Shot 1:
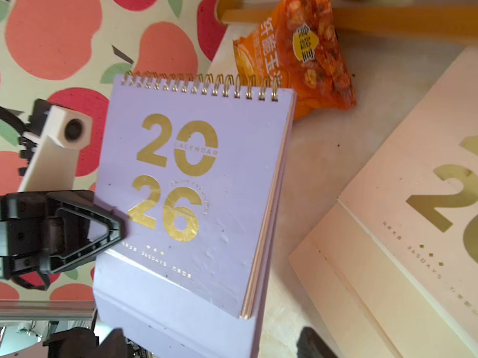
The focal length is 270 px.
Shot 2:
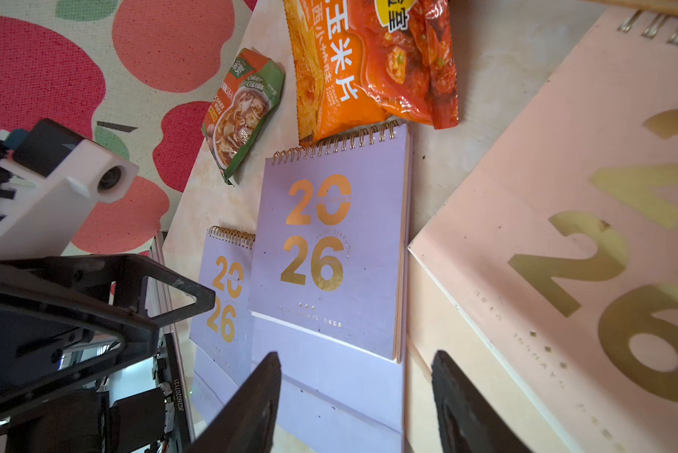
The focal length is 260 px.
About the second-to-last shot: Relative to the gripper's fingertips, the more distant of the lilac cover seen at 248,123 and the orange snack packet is the orange snack packet.
